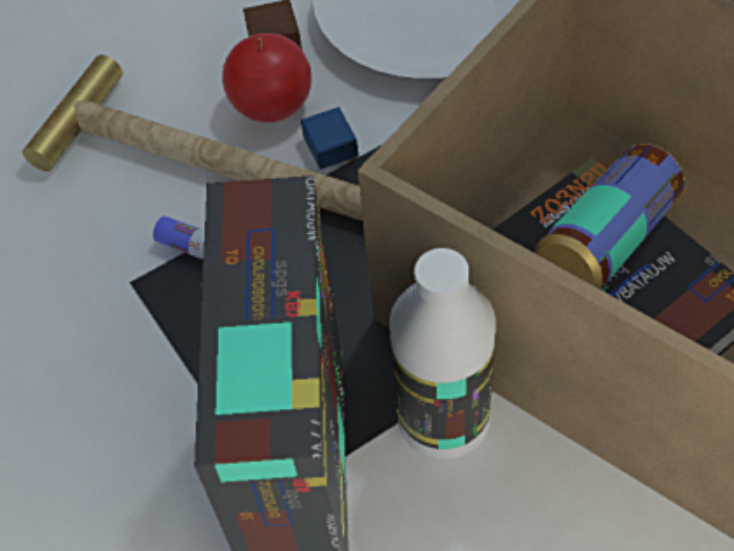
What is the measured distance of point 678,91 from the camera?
2.737 feet

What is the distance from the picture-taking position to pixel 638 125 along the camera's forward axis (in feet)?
2.913

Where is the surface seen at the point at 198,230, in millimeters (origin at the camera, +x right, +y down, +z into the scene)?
(-127, -34, 863)

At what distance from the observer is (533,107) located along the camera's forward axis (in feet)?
2.837

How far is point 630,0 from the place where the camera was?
2.630ft

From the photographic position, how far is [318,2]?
99.2cm

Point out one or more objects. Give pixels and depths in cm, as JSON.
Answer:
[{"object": "bottle", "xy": [443, 357], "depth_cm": 66.1}, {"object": "hammer", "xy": [165, 140], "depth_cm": 91.0}, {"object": "box", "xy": [273, 389], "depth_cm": 57.4}]

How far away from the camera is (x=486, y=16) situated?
3.268 ft

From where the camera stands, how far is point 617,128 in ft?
2.975

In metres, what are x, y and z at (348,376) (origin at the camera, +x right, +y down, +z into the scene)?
(-0.013, 0.071, 0.807)

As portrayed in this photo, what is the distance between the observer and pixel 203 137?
912 millimetres
